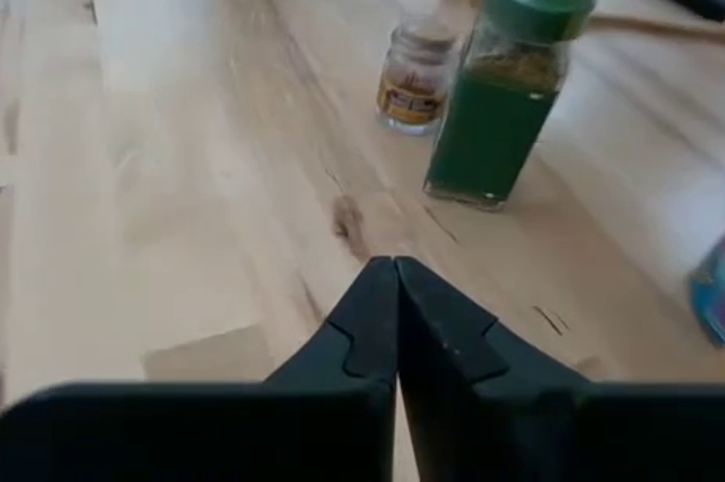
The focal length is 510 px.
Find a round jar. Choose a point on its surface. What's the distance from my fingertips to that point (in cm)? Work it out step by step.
Where the fingertips would meet: pixel (396, 285), depth ≈ 10.9 cm
Round jar: pixel (419, 66), depth ≈ 27.2 cm
Ahead = object depth − fingertip depth = 27.2 − 10.9 = 16.3 cm
Right of the fingertips ≈ 2.8 cm
Down from the fingertips ≈ -8.9 cm
Total distance = √(ahead² + right² + down²) = √(16.3² + 2.8² + (-8.9)²) = 18.8 cm
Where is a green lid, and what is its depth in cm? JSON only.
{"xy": [537, 5], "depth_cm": 19.0}
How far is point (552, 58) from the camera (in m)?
0.204
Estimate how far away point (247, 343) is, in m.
0.193
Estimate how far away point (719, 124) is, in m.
0.358
